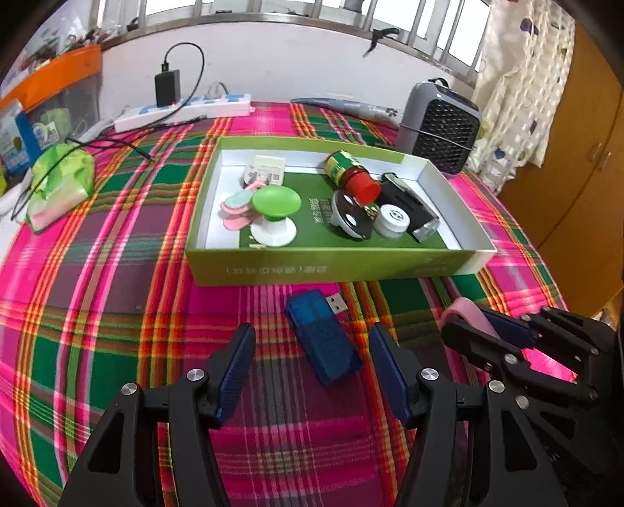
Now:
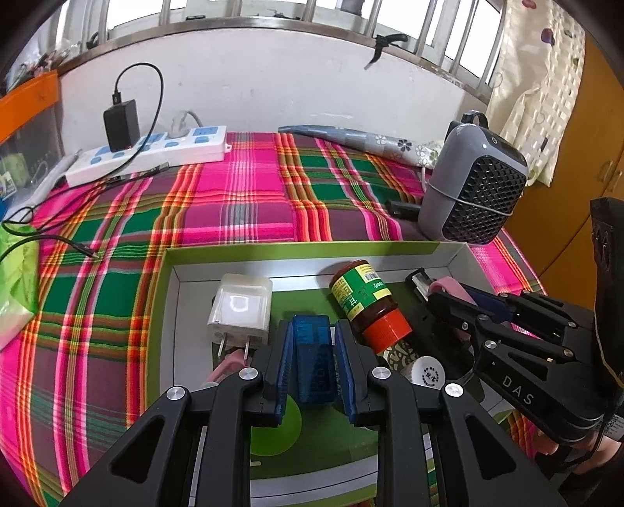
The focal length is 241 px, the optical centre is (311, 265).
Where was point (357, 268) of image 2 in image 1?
[341, 152]
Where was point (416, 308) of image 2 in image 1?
[386, 184]
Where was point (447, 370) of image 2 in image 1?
[411, 219]
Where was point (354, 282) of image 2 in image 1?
[339, 158]
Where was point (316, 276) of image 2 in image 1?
[315, 168]
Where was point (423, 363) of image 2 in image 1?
[389, 207]
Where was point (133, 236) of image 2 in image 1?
[185, 148]
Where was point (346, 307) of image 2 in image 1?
[334, 173]
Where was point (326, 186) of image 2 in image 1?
[326, 132]
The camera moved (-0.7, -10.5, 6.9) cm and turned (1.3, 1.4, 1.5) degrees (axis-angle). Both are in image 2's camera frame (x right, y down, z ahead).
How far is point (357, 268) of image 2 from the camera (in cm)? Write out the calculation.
In image 1: (341, 152)
Lens distortion: too large to triangulate
Depth by eye ≈ 14.5 cm
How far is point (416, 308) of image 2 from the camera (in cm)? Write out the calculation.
In image 1: (386, 184)
Lens distortion: too large to triangulate
Depth by eye ≈ 15.2 cm
